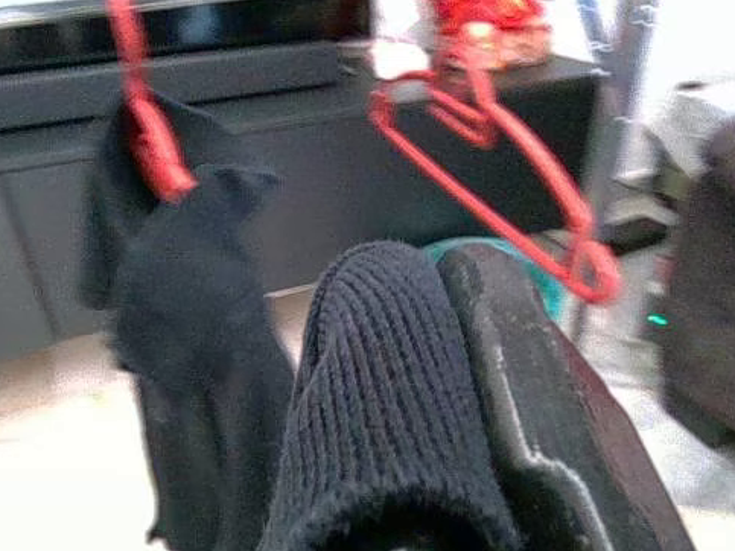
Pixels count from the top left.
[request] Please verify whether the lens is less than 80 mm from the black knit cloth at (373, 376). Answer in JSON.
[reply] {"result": true}
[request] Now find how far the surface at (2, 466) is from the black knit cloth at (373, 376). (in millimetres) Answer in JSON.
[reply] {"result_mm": 1220}
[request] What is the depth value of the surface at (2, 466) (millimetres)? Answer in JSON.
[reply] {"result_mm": 1046}
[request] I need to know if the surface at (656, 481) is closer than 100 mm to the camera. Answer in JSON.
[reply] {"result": true}
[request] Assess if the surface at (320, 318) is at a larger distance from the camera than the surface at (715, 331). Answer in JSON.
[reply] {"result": false}
